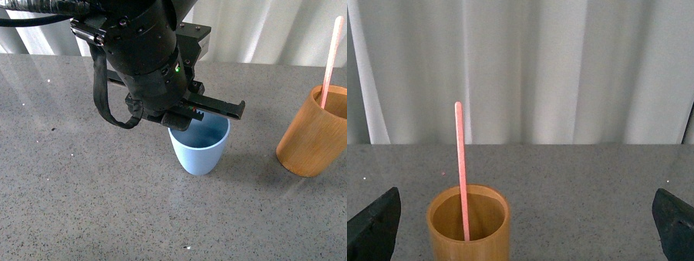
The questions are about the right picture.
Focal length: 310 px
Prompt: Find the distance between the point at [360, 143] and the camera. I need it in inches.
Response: 25

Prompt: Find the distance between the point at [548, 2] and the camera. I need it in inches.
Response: 20

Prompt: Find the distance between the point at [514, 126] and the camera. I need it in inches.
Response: 25

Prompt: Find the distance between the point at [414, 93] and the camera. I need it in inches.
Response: 23

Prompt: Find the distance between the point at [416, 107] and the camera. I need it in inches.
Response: 24

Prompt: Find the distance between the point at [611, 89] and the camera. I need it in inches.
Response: 24

